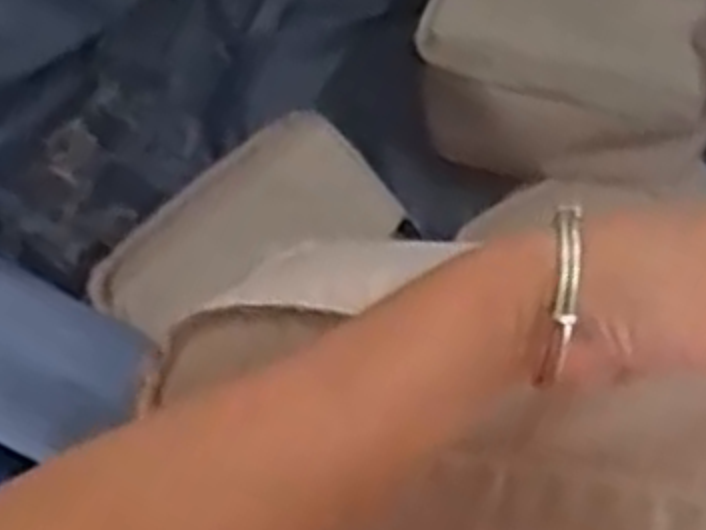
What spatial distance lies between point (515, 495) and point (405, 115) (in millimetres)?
920

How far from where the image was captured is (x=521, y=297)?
0.390 meters

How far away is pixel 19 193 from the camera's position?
4.433 feet

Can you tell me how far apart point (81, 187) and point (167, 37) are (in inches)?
7.35

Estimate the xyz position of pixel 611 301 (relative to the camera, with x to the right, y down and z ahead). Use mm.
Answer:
(82, 12, 390)

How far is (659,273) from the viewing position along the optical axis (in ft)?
1.306

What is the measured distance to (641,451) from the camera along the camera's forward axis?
44.7cm

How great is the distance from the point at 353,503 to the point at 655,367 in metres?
0.107

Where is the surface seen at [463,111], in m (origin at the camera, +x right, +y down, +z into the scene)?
(0.111, -0.155, 1.249)

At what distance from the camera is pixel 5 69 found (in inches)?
47.39

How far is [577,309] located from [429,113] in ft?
3.001

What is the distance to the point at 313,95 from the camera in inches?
52.63

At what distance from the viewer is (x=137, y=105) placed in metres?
1.385

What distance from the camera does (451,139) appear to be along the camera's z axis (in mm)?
1292

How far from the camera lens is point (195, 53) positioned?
1398 mm

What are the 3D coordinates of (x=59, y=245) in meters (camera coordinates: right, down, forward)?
(-0.305, -0.022, 1.371)
